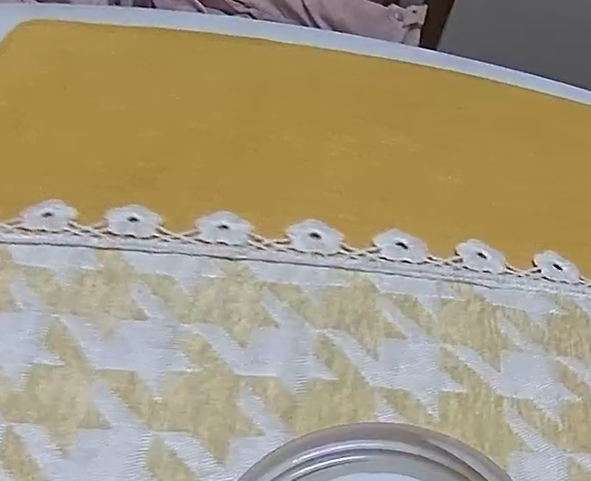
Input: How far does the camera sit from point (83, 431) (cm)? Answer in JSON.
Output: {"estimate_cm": 18.8}
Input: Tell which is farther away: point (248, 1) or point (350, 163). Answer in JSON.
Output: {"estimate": "point (248, 1)"}
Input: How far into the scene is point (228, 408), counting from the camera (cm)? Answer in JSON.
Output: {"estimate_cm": 20.1}
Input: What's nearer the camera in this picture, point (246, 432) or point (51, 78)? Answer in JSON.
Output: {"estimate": "point (246, 432)"}
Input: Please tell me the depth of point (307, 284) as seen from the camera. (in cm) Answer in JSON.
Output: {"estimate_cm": 24.6}
